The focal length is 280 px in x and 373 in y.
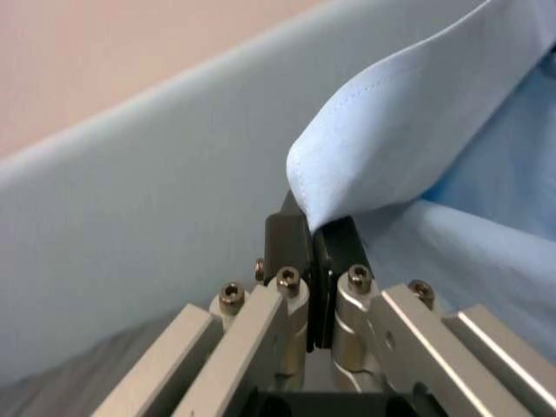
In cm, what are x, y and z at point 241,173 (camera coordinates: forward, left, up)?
(60.7, 7.2, 6.2)

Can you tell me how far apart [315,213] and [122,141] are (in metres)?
0.58

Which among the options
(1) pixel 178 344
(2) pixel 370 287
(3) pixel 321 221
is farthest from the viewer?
(3) pixel 321 221

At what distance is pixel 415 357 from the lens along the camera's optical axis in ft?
0.23

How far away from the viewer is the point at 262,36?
1.850ft

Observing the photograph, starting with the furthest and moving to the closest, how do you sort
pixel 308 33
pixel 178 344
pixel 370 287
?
pixel 308 33 > pixel 370 287 > pixel 178 344

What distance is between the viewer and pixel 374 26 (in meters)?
0.56

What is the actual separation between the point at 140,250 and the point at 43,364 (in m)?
0.34

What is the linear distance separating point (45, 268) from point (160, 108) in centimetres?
38.2

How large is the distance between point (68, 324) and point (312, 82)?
700 millimetres

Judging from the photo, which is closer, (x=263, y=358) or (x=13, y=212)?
(x=263, y=358)

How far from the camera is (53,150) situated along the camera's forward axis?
1.892 feet

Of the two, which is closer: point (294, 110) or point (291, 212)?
point (291, 212)

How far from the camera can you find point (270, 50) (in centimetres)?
56.1

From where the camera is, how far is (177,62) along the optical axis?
0.65 m

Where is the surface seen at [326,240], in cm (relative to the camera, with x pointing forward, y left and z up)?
(11.1, -2.0, -0.8)

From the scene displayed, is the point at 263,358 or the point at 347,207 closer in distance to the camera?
the point at 263,358

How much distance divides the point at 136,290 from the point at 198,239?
0.18 meters

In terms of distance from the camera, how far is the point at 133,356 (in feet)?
1.70

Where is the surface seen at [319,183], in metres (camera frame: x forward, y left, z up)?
(0.120, -0.019, 0.009)

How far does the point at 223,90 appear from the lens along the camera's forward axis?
1.872 ft

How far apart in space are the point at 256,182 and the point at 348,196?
504mm

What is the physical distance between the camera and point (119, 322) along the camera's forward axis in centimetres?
67.2
